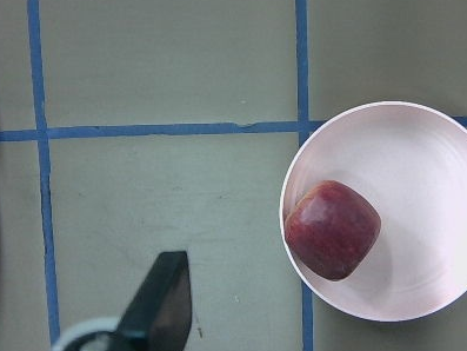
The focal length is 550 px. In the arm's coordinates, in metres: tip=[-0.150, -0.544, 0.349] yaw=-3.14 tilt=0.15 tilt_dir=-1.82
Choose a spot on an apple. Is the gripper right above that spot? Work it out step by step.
Apple: pixel (332, 227)
Going straight down, the gripper lands at: (322, 151)
Error right in the picture ≈ 0.006 m
Error up in the picture ≈ -0.054 m
Picture right, in the arm's axes = (cos(yaw), sin(yaw)) = (cos(-3.14), sin(-3.14)) = (-1.000, -0.002)
Picture up, in the arm's axes = (-sin(yaw), cos(yaw)) = (0.002, -1.000)
Move = error right × picture right + error up × picture up = 0.006 × (-1.000, -0.002) + (-0.054) × (0.002, -1.000) = (-0.006, 0.054) m
New position = tip + move = (-0.150, -0.544) + (-0.006, 0.054) = (-0.156, -0.490) m
Length of the move = √((-0.006)² + 0.054²) = 0.054 m
Lined up (within 0.02 m)? 0.054 ≥ 0.02, so no
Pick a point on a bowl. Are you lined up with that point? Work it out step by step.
Bowl: pixel (402, 153)
Going straight down, the gripper lands at: (322, 151)
Error right in the picture ≈ 0.074 m
Error up in the picture ≈ -0.004 m
Picture right, in the arm's axes = (cos(yaw), sin(yaw)) = (cos(-3.14), sin(-3.14)) = (-1.000, -0.002)
Picture up, in the arm's axes = (-sin(yaw), cos(yaw)) = (0.002, -1.000)
Move = error right × picture right + error up × picture up = 0.074 × (-1.000, -0.002) + (-0.004) × (0.002, -1.000) = (-0.074, 0.004) m
New position = tip + move = (-0.150, -0.544) + (-0.074, 0.004) = (-0.224, -0.540) m
Length of the move = √((-0.074)² + 0.004²) = 0.074 m
Lined up (within 0.02 m)? 0.074 ≥ 0.02, so no
